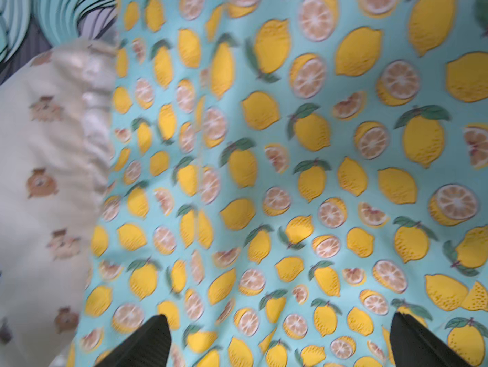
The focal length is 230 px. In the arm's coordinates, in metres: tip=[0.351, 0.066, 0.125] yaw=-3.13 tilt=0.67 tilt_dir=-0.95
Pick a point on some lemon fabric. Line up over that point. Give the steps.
Lemon fabric: pixel (353, 142)
Where the gripper would land: (323, 274)
Offset right in the picture ≈ 0.027 m
Offset up in the picture ≈ 0.089 m
Picture right, in the arm's axes = (cos(yaw), sin(yaw)) = (cos(-3.13), sin(-3.13)) = (-1.000, -0.012)
Picture up, in the arm's axes = (-sin(yaw), cos(yaw)) = (0.012, -1.000)
Move = offset right × picture right + offset up × picture up = 0.027 × (-1.000, -0.012) + 0.089 × (0.012, -1.000) = (-0.026, -0.089) m
Goal = tip + move = (0.351, 0.066) + (-0.026, -0.089) = (0.325, -0.023) m
Distance to move = √((-0.026)² + (-0.089)²) = 0.093 m
Already lined up (within 0.02 m)? 0.093 ≥ 0.02, so no
